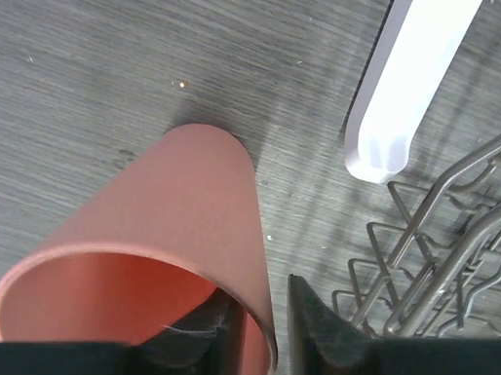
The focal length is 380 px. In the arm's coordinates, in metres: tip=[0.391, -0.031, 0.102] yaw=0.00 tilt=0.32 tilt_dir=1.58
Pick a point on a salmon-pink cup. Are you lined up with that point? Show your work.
Salmon-pink cup: at (170, 233)
Where the gripper would land: (265, 278)
Gap right in the image ≈ -0.025 m
Gap up in the image ≈ 0.040 m
Image right, in the arm's axes = (cos(yaw), sin(yaw)) = (cos(0.00), sin(0.00)) = (1.000, 0.000)
Image up, in the arm's axes = (-sin(yaw), cos(yaw)) = (0.000, 1.000)
Move = gap right × image right + gap up × image up = -0.025 × (1.000, 0.000) + 0.040 × (0.000, 1.000) = (-0.025, 0.040) m
New position = tip + move = (0.391, -0.031) + (-0.025, 0.040) = (0.366, 0.009) m
Length of the move = √((-0.025)² + 0.040²) = 0.047 m
Lined up (within 0.02 m)? 0.047 ≥ 0.02, so no
